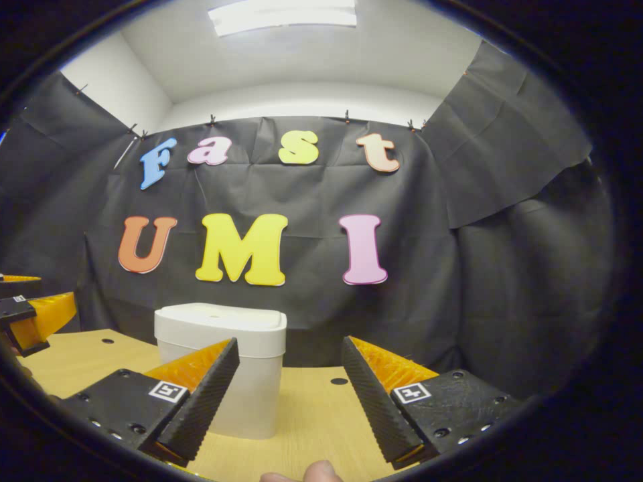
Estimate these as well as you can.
farther of point <354, 95> and point <168, 226> ... point <354, 95>
more distant of point <151, 229> / point <284, 103> ... point <284, 103>
farther from lens, point <233, 123> or point <282, 304> ... point <233, 123>
spatial distance point <212, 100> to point <284, 103> ... 872 millimetres
spatial distance point <151, 229> to point <233, 123> ... 843 millimetres
straight-line distance point <168, 226> to point <282, 304> ... 638 millimetres
